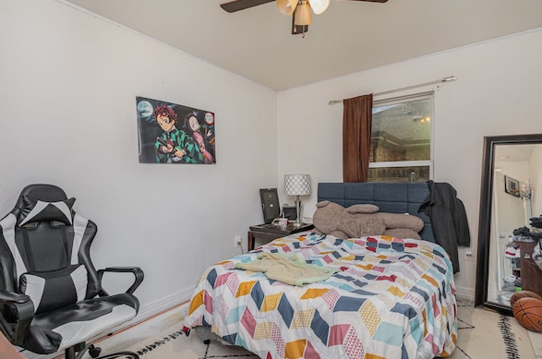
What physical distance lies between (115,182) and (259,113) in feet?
7.28

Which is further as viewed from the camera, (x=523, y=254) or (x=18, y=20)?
(x=523, y=254)

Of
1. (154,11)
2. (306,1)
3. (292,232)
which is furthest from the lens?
(292,232)

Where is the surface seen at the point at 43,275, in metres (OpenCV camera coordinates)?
(-1.43, 0.61, 1.87)

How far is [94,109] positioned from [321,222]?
250 centimetres

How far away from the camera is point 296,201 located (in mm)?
4019

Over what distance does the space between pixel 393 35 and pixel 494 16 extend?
2.59 ft

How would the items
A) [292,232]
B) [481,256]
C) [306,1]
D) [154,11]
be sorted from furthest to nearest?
[292,232] > [481,256] > [154,11] > [306,1]

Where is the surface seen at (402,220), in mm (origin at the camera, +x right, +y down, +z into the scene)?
(1356, 420, 2994)

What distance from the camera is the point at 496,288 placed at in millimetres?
2723

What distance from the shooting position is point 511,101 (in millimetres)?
2810

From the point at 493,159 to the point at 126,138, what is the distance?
137 inches

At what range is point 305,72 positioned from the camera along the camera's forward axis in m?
3.71

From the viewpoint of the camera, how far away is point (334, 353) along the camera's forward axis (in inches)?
59.9

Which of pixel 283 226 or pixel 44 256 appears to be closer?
pixel 44 256

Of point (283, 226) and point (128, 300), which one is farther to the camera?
point (283, 226)

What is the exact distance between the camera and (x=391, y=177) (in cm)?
359

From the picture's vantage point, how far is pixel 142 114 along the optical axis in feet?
8.98

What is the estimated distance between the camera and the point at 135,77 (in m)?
2.71

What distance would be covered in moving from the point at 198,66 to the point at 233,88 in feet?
1.82

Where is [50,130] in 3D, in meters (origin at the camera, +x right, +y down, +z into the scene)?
(-1.63, -0.36, 2.20)

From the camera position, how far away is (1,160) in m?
1.98

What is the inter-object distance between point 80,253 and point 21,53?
1443 millimetres
